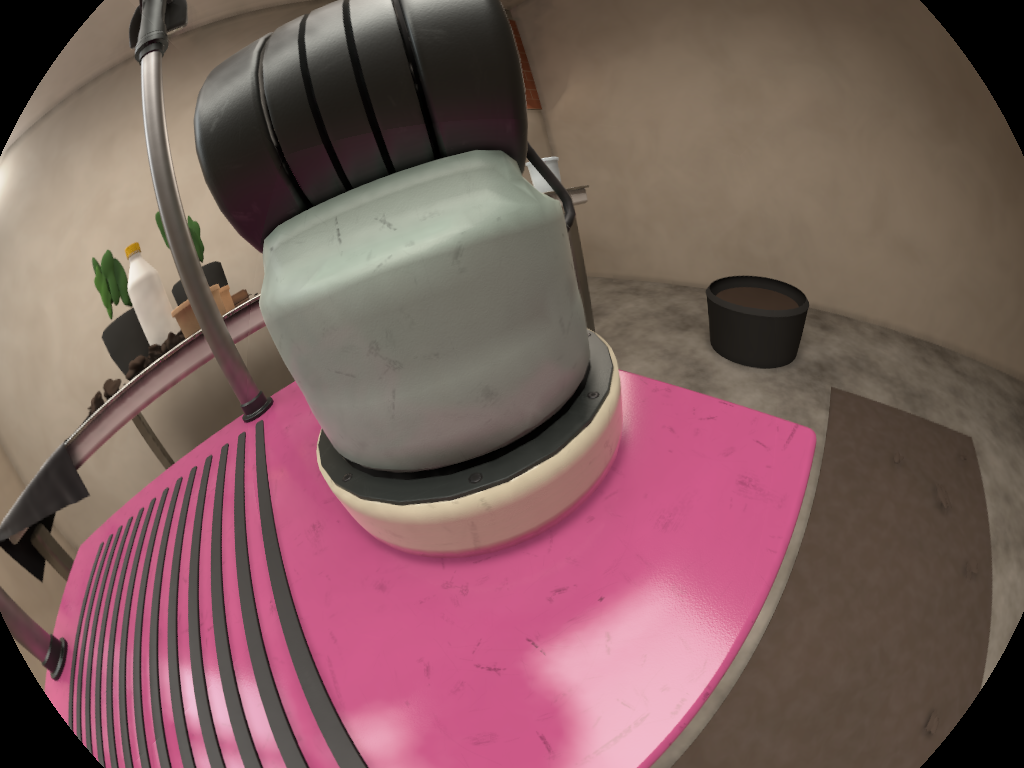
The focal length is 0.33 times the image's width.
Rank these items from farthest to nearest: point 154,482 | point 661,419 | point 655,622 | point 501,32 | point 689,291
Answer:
point 689,291
point 154,482
point 661,419
point 655,622
point 501,32

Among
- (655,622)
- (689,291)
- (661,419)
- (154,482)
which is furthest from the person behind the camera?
(689,291)

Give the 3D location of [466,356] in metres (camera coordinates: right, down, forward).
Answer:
(-0.015, -0.009, 0.110)

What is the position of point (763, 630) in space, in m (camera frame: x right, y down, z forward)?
(0.514, 0.504, 0.420)

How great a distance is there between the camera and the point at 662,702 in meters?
0.07

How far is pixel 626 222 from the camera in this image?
2126mm

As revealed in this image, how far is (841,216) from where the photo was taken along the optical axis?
100.8 centimetres

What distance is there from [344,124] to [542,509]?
0.536ft

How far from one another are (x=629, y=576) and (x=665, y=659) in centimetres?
3.8

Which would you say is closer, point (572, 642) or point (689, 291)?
point (572, 642)

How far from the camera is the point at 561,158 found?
7.156 ft

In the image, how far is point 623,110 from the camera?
5.282 feet

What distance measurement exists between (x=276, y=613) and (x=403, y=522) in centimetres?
10.3

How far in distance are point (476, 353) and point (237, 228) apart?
0.367 ft

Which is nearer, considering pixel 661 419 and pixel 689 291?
pixel 661 419

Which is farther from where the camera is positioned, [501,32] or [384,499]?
[384,499]

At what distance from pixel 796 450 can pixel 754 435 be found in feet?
0.09

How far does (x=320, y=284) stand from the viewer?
9.2 cm

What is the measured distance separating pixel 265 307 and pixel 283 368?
1.74m

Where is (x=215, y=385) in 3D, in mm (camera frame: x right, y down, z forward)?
(-1477, 7, 1227)

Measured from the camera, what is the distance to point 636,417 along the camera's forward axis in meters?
0.19

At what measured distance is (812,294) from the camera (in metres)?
1.37

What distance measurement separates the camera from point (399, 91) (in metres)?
0.08
